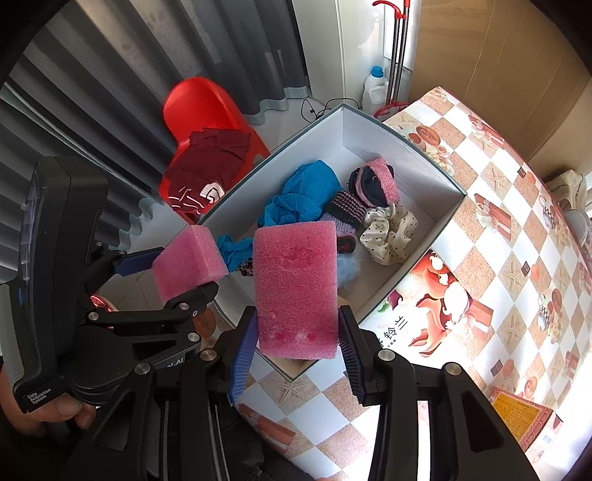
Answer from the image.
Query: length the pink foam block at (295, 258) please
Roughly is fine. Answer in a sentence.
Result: It measures roughly 3 in.
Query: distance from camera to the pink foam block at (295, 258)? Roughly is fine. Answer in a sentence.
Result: I'd say 4 in.
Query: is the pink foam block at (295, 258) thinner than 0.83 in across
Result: no
